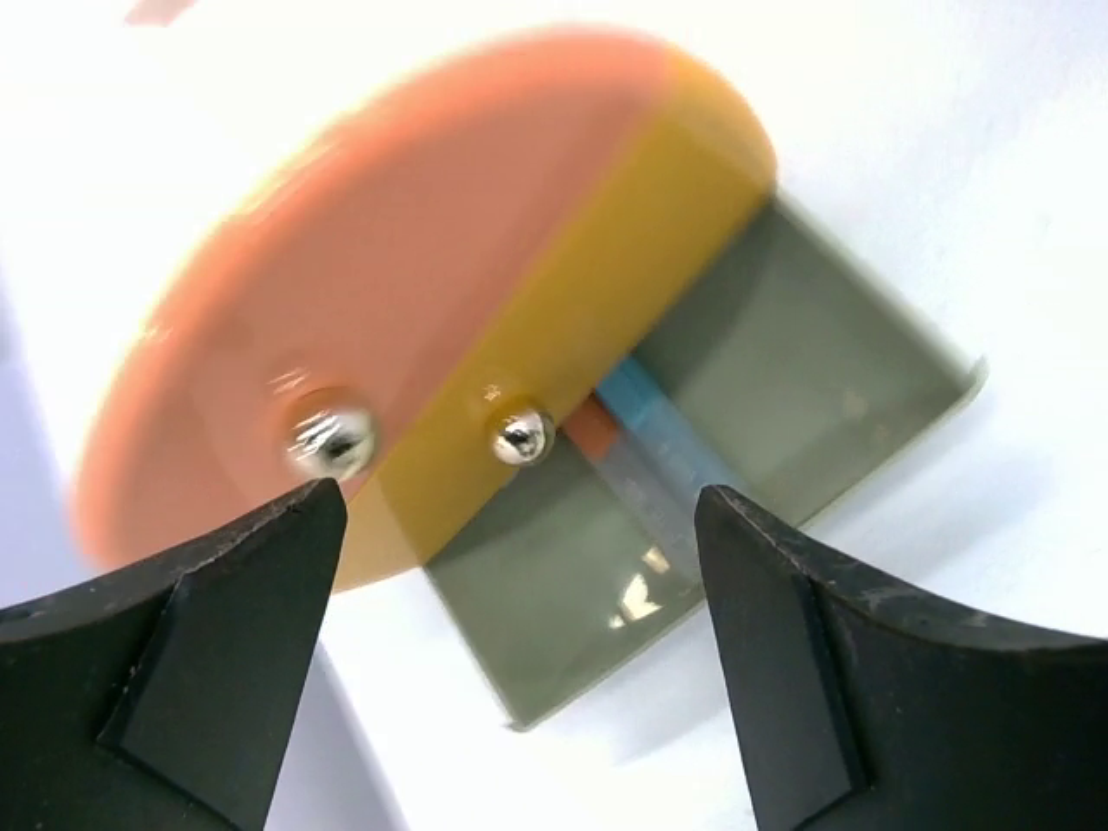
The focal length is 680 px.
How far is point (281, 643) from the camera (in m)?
0.119
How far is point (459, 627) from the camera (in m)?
0.300
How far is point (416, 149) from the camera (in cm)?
12.7
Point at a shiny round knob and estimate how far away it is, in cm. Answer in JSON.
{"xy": [525, 431], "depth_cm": 22.4}
